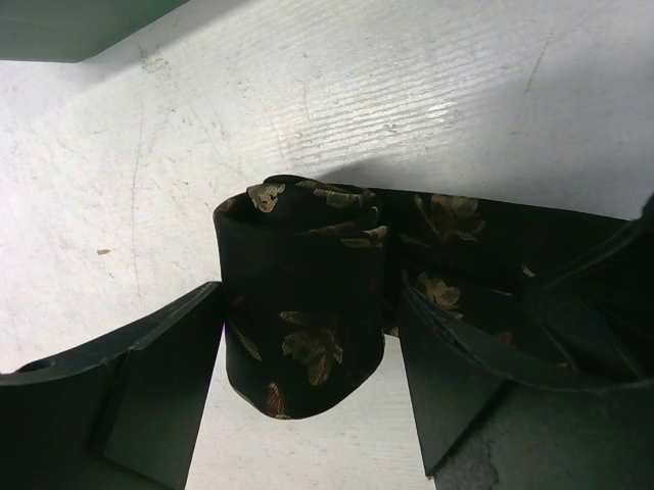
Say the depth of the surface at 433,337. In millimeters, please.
102 millimeters
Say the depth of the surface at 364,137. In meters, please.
0.183 meters
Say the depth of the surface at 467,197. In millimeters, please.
171 millimeters
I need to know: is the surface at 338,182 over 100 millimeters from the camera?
yes
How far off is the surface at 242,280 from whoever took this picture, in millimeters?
129 millimeters
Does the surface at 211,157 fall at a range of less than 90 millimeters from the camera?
no
